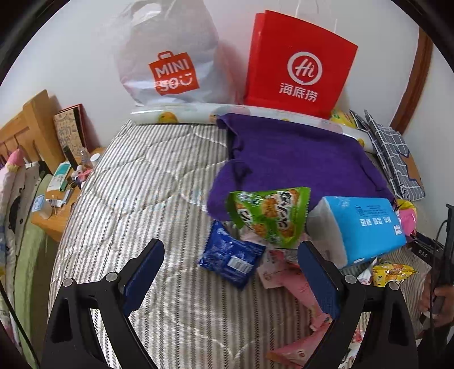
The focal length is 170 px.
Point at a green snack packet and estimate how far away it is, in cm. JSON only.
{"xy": [276, 214], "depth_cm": 15.5}
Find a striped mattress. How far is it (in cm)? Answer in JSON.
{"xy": [149, 187], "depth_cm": 23.4}
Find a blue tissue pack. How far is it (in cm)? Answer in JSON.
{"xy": [350, 231], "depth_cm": 15.4}
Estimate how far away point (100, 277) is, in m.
0.14
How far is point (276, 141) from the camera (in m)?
0.33
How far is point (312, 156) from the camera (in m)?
0.32
